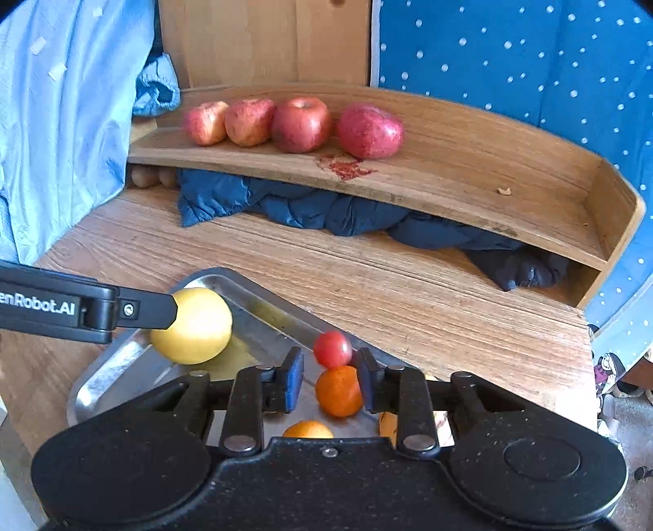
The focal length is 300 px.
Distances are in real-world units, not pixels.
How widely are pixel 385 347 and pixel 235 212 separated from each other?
23.7 cm

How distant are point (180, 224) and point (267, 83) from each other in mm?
223

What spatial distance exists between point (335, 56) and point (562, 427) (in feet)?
1.252

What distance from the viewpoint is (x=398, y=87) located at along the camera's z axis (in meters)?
0.287

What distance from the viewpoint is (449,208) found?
0.246 m

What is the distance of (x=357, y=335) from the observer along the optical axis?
23.6 centimetres

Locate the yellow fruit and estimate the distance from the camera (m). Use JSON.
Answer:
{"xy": [196, 326], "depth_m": 0.190}

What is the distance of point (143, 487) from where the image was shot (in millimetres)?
37

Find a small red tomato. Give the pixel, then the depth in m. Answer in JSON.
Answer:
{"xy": [333, 349], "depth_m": 0.184}

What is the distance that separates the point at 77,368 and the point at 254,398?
25.1cm

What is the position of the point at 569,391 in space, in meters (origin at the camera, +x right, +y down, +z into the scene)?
(0.201, 0.093, 0.184)

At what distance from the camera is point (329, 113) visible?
0.970 ft

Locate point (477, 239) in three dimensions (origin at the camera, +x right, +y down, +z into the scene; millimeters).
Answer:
(147, -42, 277)

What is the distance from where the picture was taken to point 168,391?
0.248 ft

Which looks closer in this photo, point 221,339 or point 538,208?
point 221,339

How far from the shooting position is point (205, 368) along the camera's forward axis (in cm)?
21.3

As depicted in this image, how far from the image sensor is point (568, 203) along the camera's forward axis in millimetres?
257

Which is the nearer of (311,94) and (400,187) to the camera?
(400,187)

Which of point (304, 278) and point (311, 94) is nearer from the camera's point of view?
point (304, 278)
